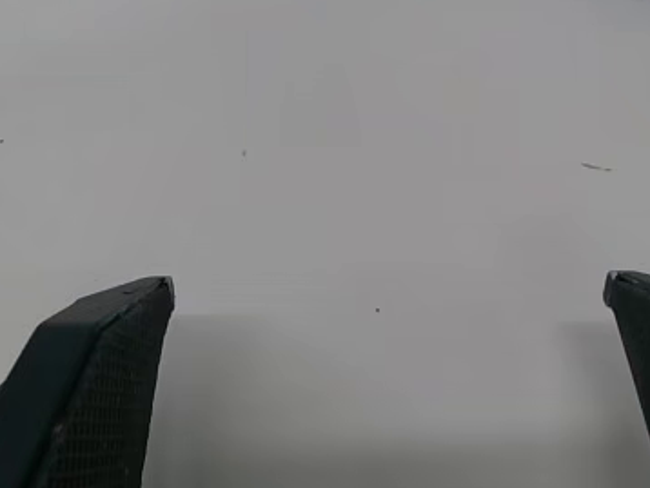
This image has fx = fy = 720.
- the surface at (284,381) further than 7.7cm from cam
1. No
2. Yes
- 2. Yes
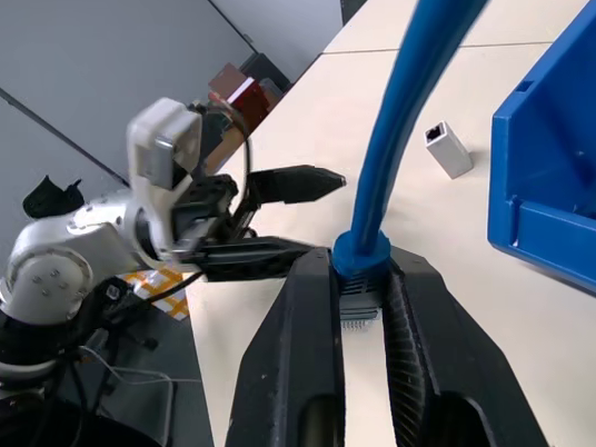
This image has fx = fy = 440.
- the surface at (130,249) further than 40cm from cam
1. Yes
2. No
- 2. No
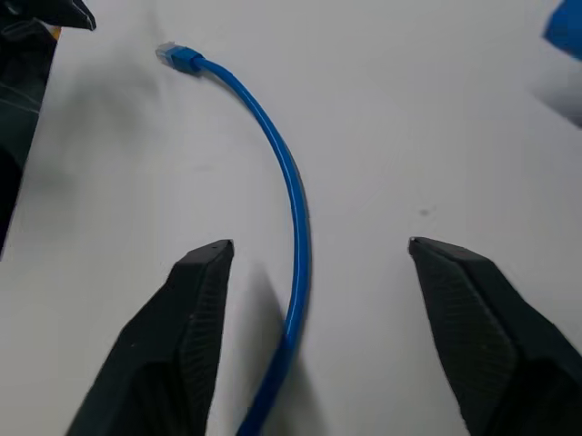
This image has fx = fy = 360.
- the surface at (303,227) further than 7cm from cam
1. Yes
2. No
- 1. Yes
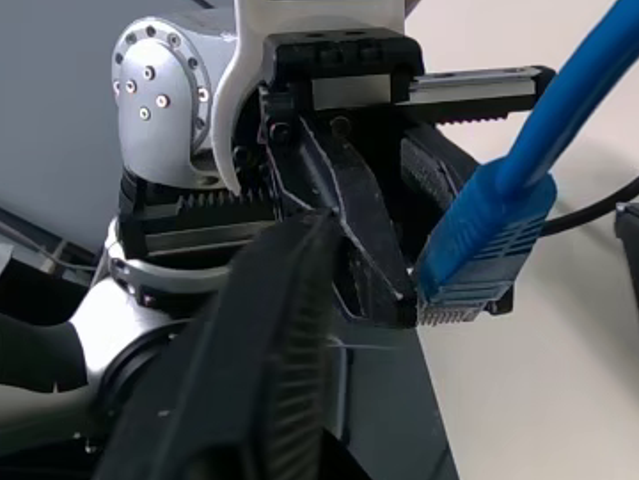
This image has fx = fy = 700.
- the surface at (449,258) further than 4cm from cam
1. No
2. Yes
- 2. Yes
